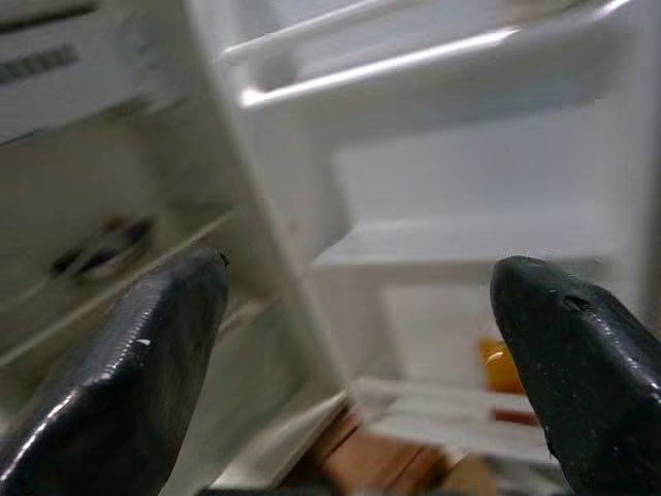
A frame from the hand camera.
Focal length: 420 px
Tell me the distance from the viewpoint to the point at column 372, row 165. Use centimetres. Just the number.
45.6

Looking from the camera, how much further away is the point at column 377, row 328 than the point at column 501, row 17? Use centimetres. Just the number.
29.1

Which is further into the scene, the point at column 643, row 252 or the point at column 583, row 30?
point at column 643, row 252

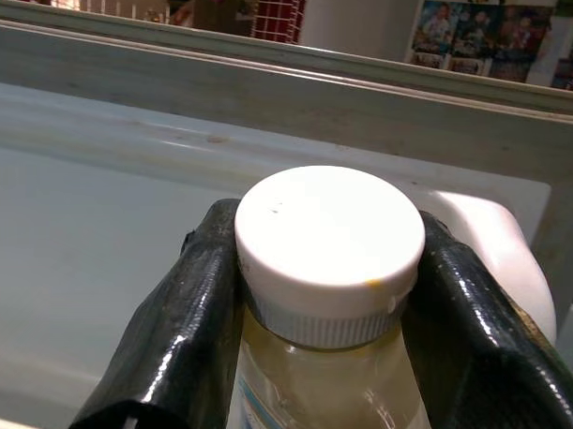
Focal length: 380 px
Tell me the distance from the viewpoint to the point at column 146, row 122. Use centimetres. Just the number.
15.1

Looking from the camera, how much further away is the point at column 364, row 87 than the point at column 244, row 212? Use centimetres. Just the number.
6.2

Which is further into the scene, the point at column 414, row 289 or the point at column 41, row 40?
point at column 41, row 40

